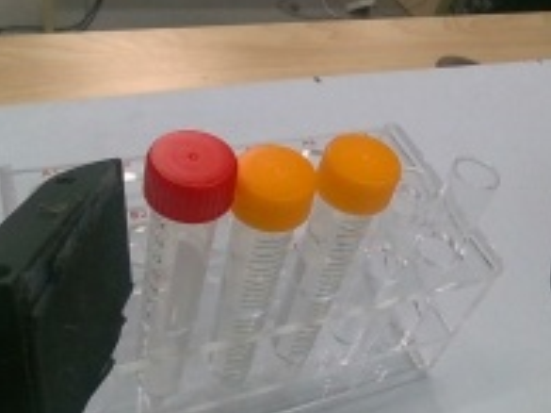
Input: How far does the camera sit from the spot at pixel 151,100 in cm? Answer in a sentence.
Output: In this image, the depth of the spot at pixel 151,100 is roughly 35.5cm.
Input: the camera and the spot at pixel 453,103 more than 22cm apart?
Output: Yes
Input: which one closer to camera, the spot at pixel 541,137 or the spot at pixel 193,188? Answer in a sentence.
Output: Of the two, the spot at pixel 541,137 and the spot at pixel 193,188, the one nearest the camera is the spot at pixel 193,188.
